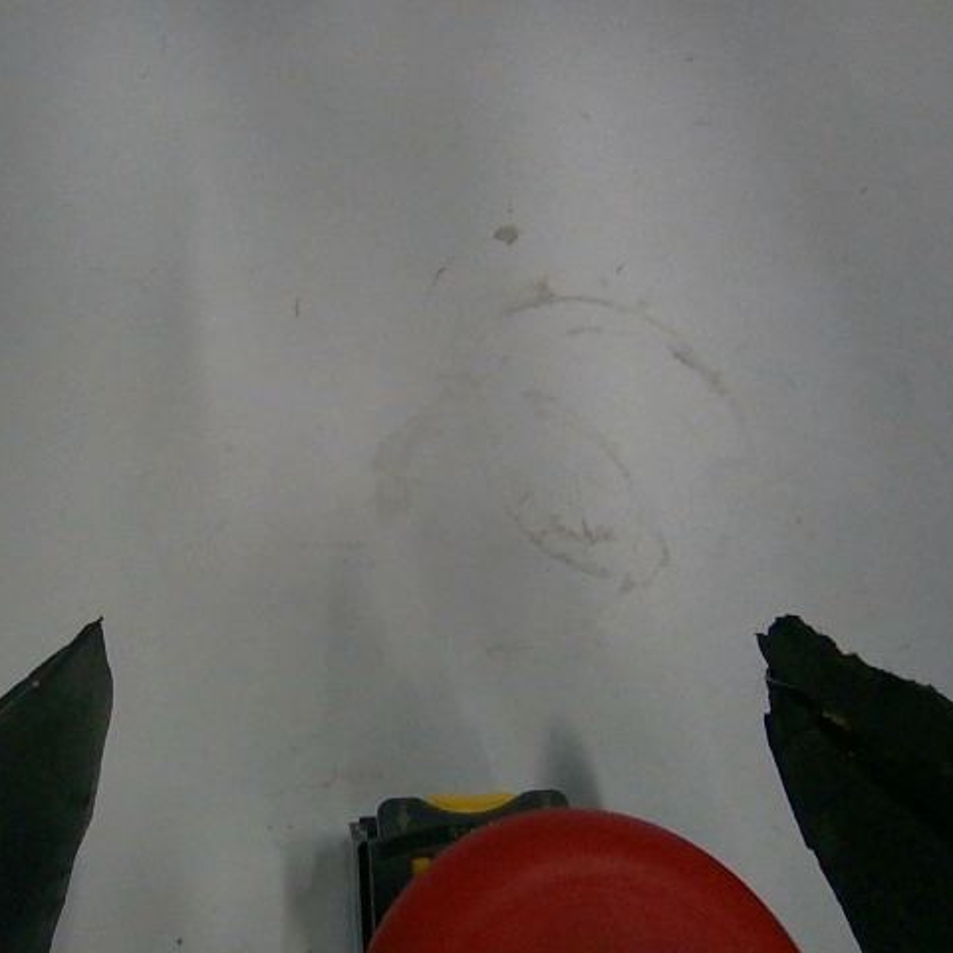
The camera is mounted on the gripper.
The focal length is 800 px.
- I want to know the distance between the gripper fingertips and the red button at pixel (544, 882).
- 34 mm.
